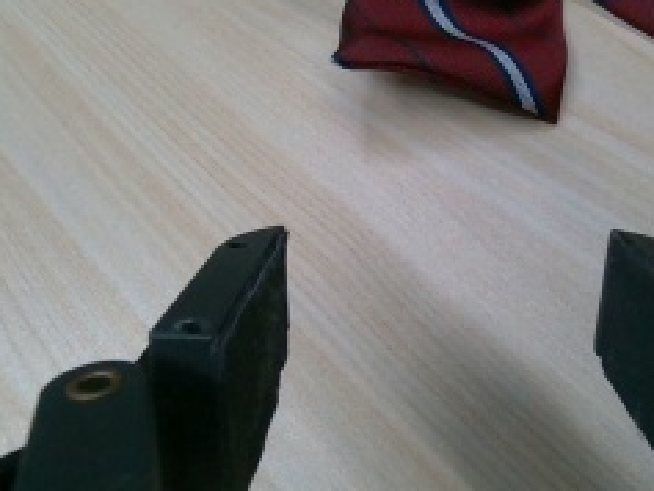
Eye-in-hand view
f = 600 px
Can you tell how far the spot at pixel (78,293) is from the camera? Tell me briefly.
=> Somewhere near 170 millimetres.
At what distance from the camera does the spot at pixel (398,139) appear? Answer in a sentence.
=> The spot at pixel (398,139) sits about 164 millimetres away.
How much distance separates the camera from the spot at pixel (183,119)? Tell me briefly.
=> 185 millimetres.
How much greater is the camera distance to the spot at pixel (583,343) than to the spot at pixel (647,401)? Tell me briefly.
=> Roughly 50 millimetres farther from the camera.
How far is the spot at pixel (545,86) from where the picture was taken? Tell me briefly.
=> About 150 millimetres from the camera.
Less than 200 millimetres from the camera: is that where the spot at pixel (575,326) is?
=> Yes
